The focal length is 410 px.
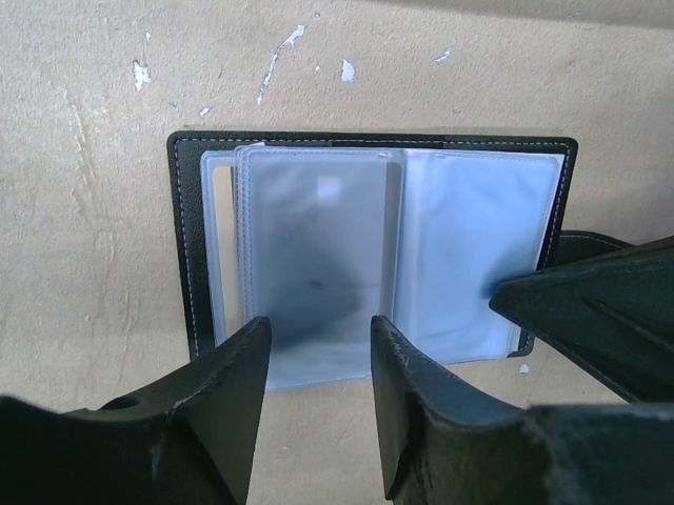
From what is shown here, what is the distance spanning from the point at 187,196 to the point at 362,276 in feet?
0.233

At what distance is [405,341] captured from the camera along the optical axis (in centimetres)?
11.6

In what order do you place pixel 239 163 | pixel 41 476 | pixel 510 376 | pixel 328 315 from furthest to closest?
pixel 510 376 → pixel 328 315 → pixel 239 163 → pixel 41 476

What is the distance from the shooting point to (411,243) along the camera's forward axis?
0.529 ft

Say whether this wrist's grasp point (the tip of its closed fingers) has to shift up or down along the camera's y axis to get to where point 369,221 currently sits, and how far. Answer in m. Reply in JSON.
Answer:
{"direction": "up", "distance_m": 0.038}

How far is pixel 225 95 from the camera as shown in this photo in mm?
144

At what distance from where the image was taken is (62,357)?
16.3 centimetres

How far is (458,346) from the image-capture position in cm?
18.5

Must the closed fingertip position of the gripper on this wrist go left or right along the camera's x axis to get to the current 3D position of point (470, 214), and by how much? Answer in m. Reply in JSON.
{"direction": "right", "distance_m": 0.059}

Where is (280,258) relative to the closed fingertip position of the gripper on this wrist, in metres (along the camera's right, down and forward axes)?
(-0.014, -0.024, 0.000)

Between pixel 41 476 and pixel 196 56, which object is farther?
pixel 196 56

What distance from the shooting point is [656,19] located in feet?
0.533

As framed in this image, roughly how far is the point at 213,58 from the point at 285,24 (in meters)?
0.028

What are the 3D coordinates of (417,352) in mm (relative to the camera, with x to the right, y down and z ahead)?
(19, 25, 105)

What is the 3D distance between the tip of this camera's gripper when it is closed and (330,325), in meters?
0.014

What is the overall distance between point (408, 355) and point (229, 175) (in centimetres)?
9.0

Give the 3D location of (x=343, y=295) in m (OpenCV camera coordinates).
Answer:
(0.001, 0.015, 0.159)

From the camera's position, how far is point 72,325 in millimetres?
159

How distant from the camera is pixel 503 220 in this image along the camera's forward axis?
6.57 inches

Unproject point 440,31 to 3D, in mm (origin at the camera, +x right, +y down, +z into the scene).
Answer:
(36, -83, 150)

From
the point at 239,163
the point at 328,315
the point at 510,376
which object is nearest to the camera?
the point at 239,163

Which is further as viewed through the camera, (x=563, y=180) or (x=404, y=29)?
(x=563, y=180)

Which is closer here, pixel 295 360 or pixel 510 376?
pixel 295 360

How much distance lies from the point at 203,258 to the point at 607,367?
15.7 centimetres

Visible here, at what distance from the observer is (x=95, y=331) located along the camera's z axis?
0.162 m

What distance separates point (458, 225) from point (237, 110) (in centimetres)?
9.5

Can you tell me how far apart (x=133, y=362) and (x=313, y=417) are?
8.4 centimetres
